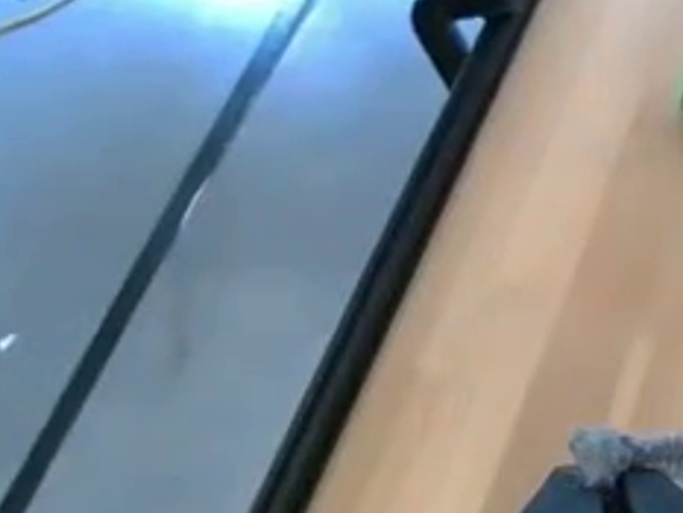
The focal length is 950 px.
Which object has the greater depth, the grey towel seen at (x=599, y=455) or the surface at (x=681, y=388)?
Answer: surface at (x=681, y=388)
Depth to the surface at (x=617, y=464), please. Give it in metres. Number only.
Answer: 0.10
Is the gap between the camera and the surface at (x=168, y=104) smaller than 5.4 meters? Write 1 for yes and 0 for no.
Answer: 1
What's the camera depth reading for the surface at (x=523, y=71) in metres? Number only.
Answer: 0.62
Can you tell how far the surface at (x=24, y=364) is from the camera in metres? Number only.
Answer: 2.12
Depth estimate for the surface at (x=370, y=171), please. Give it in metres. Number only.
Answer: 1.94
